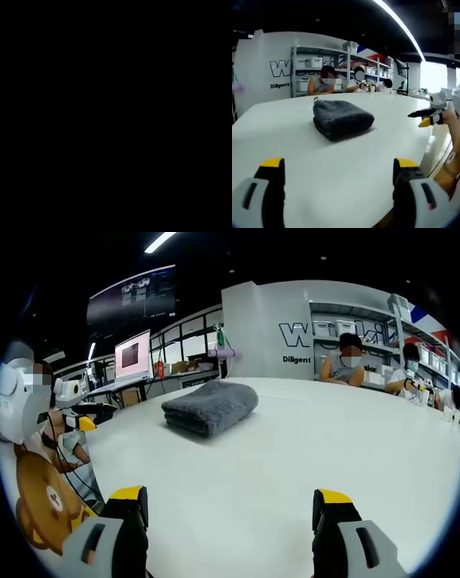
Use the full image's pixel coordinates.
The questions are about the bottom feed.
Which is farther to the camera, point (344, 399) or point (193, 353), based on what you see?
point (193, 353)

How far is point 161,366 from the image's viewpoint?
7.319 ft

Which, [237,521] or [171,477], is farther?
[171,477]

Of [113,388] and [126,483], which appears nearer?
[126,483]

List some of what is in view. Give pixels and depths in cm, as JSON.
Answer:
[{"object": "monitor", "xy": [133, 355], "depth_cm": 66.1}, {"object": "table", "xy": [303, 448], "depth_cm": 24.1}]

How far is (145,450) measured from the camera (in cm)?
27.7

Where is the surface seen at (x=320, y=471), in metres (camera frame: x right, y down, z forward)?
(0.130, 0.079, 0.181)

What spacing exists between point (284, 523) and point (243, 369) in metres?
2.834

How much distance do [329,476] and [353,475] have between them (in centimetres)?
4.2

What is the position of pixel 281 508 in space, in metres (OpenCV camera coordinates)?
(0.057, 0.101, 0.140)

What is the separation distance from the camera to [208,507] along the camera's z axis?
15.3cm

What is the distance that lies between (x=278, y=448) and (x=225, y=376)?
2.814 meters

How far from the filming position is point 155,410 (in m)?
0.547

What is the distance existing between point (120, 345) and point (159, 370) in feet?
5.380

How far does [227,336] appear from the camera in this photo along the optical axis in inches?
105.24

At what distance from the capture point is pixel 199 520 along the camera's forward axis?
0.134m

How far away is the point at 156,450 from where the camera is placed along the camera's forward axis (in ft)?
0.907

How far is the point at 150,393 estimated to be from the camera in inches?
74.43
